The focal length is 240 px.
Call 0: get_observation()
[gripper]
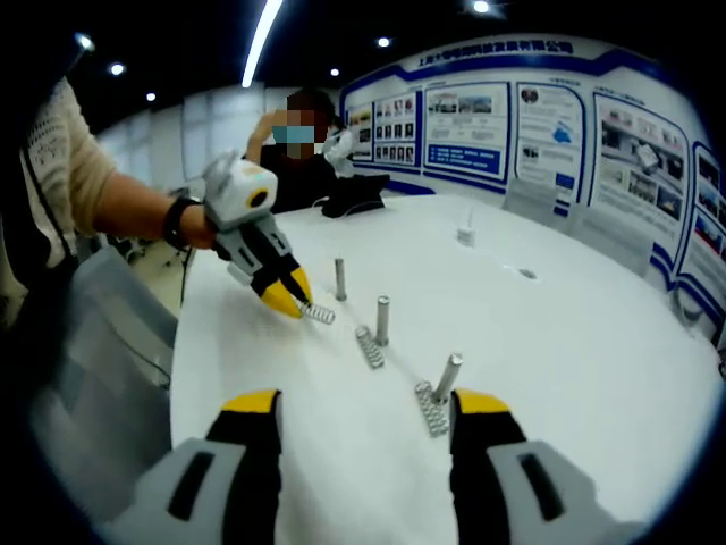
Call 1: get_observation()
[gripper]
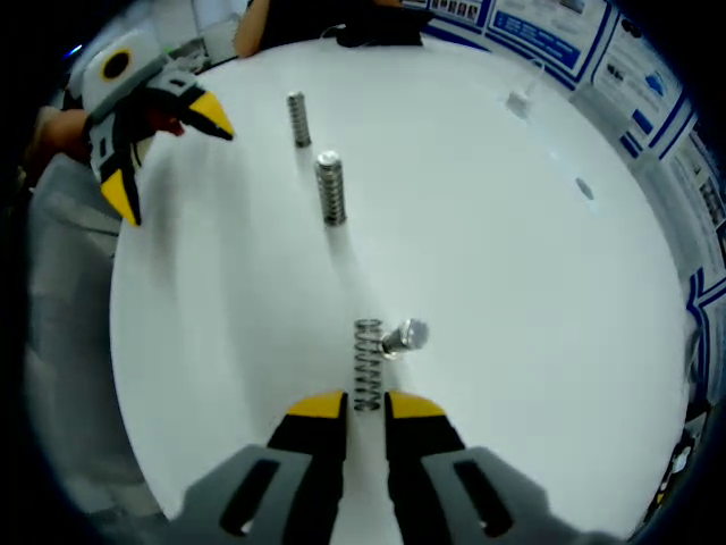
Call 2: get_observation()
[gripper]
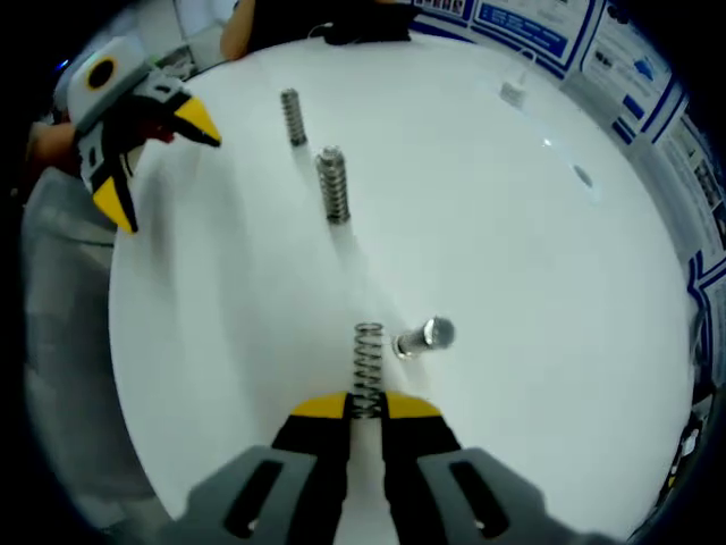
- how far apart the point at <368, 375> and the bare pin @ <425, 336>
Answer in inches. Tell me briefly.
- Straight line: 2.3 inches.
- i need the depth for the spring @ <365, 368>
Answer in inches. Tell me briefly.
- Close to 4.9 inches.
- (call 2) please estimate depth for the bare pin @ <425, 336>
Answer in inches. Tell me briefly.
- About 3.0 inches.
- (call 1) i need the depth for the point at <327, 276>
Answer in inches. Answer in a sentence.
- The point at <327, 276> sits about 5.8 inches away.
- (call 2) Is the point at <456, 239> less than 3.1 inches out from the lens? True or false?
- False
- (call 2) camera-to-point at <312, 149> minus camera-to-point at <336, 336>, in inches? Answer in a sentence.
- The point at <312, 149> is 2.0 inches farther back.
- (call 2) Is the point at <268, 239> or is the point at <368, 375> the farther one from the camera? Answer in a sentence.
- The point at <268, 239> is more distant.
